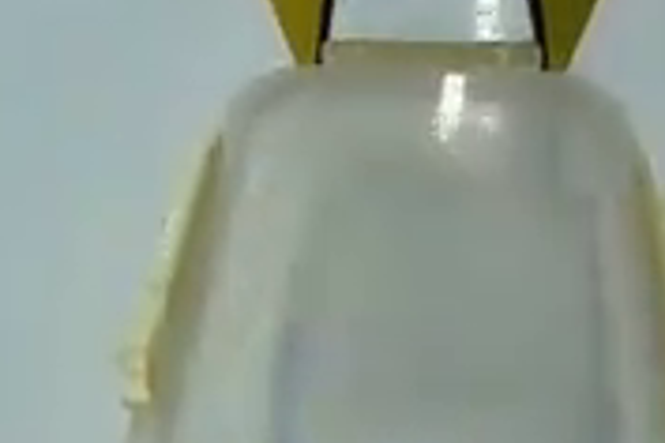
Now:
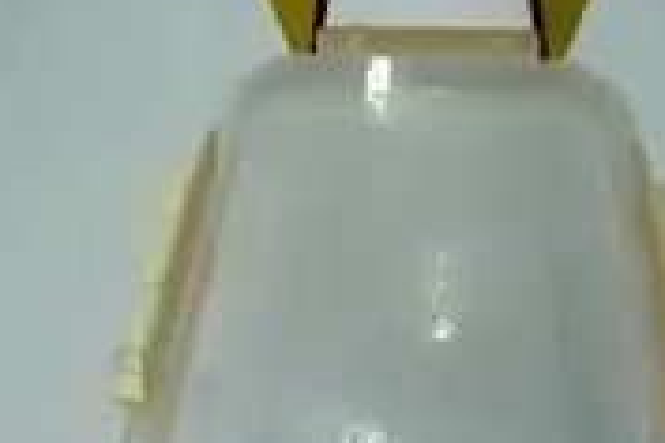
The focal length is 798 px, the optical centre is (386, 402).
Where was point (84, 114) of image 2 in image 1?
out of view
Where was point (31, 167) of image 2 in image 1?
out of view
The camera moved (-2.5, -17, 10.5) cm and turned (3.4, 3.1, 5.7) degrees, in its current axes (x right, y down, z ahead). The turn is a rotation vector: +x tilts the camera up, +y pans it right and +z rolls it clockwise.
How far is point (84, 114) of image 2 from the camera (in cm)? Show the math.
In image 1: out of view, so can't triangulate
Depth ≈ 35.2 cm
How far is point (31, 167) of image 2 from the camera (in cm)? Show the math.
In image 1: out of view, so can't triangulate
Depth ≈ 33.7 cm
